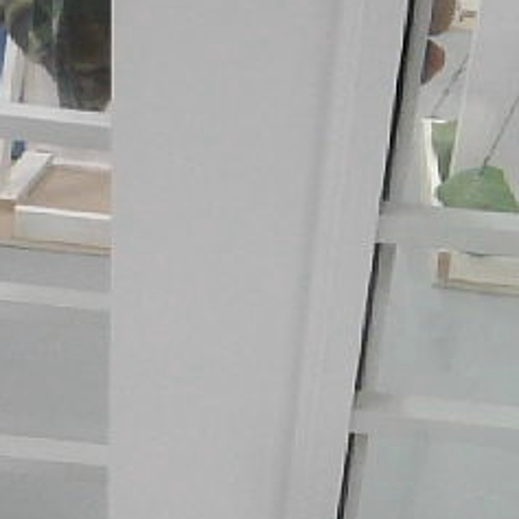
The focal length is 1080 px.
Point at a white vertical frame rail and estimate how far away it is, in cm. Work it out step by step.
Pixel: (224, 217)
Edges: (111, 273), (367, 277)
Size in the image = sqrt((367 - 111)**2 + (277 - 273)**2) = 256 px
Actual size ~ 8.0 cm
Depth = focal length * actual size / size in the image = 1080 * 8.0 / 256 = 33.8 cm
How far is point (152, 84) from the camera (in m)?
0.304
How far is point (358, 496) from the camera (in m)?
0.392
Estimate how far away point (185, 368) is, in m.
0.346
